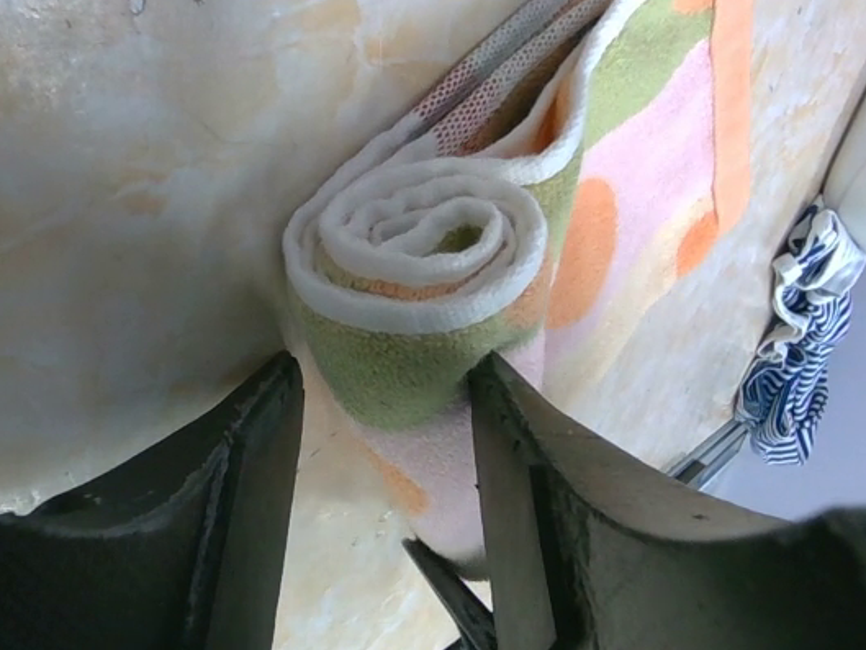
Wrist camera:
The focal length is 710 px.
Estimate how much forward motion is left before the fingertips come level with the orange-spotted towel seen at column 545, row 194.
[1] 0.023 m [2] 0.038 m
[1]
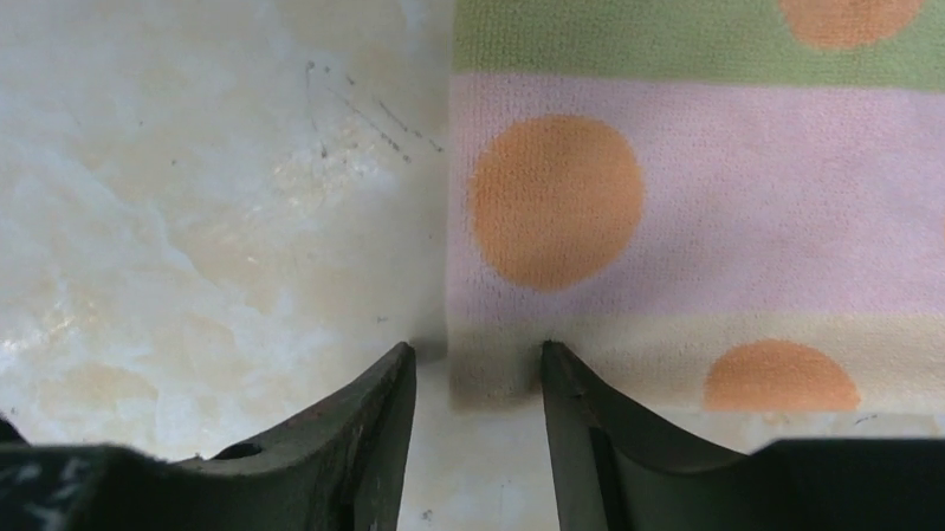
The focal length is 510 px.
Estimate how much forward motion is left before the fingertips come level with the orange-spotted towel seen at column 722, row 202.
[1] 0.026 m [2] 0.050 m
[1]
